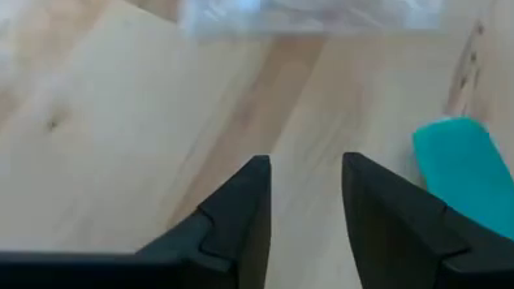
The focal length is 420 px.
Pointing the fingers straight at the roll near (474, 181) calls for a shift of 9 centimeters to the right and 5 centimeters down.
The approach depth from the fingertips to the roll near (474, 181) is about 9 centimeters.
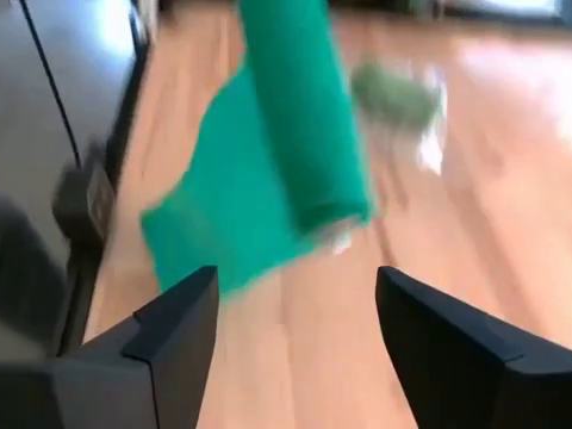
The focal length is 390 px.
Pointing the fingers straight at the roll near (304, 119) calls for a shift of 0 centimeters to the right and 4 centimeters up.
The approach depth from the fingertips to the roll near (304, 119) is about 3 centimeters.
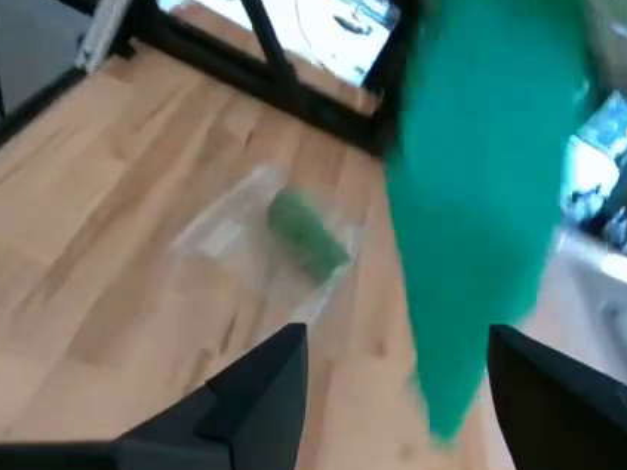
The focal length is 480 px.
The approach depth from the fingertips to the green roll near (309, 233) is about 39 centimeters.
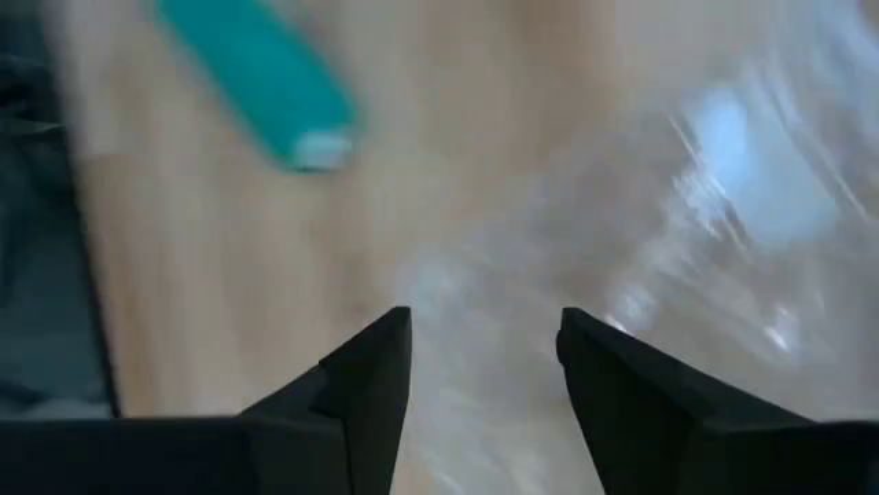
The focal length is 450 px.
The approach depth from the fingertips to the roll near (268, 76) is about 10 centimeters.
